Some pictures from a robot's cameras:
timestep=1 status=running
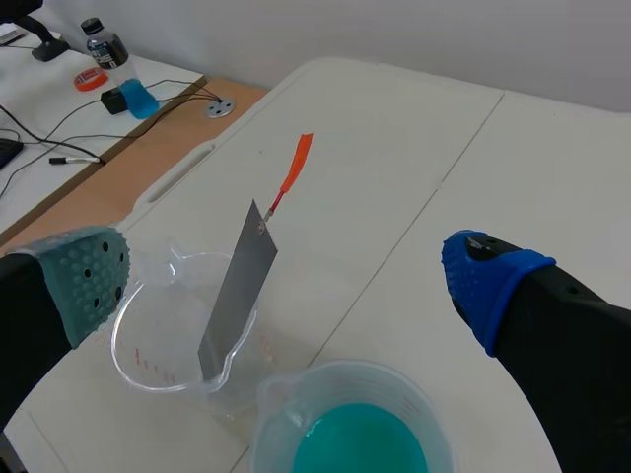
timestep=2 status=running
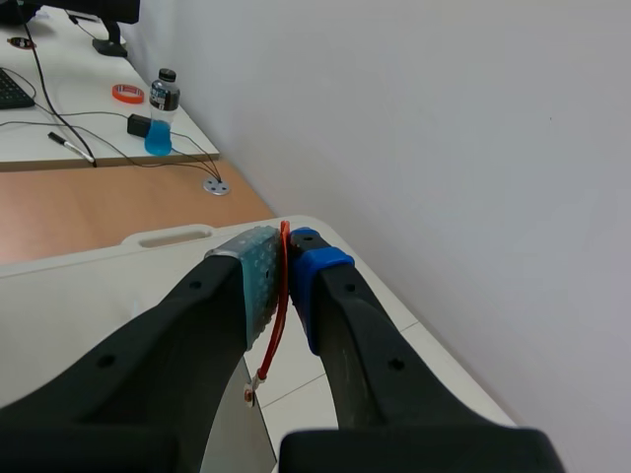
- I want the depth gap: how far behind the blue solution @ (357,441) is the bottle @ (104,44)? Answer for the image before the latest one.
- Looks like 56cm.
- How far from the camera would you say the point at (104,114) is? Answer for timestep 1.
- 96cm.
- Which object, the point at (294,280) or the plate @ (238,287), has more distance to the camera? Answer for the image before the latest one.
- That would be the point at (294,280).
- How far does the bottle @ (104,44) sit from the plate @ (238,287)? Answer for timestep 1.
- I get 81cm.
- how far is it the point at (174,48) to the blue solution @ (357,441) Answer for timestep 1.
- 107cm or so.
